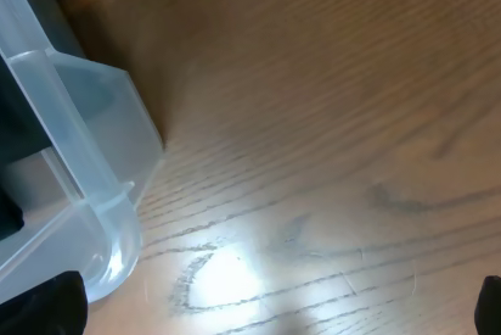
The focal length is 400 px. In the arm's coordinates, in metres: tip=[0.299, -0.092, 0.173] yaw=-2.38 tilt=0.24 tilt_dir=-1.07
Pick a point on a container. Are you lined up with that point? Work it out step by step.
Container: pixel (85, 158)
Where the gripper would land: (266, 158)
Error right in the picture ~ -0.066 m
Error up in the picture ~ 0.026 m
Picture right, in the arm's axes = (cos(yaw), sin(yaw)) = (cos(-2.38), sin(-2.38)) = (-0.724, -0.690)
Picture up, in the arm's axes = (-sin(yaw), cos(yaw)) = (0.690, -0.724)
Move = error right * picture right + error up * picture up = -0.066 * (-0.724, -0.690) + 0.026 * (0.690, -0.724) = (0.066, 0.027) m
Goal = tip + move = (0.299, -0.092) + (0.066, 0.027) = (0.365, -0.065) m
Distance to move = sqrt(0.066**2 + 0.027**2) = 0.071 m
Lined up (within 0.02 m)? 0.071 >= 0.02, so no
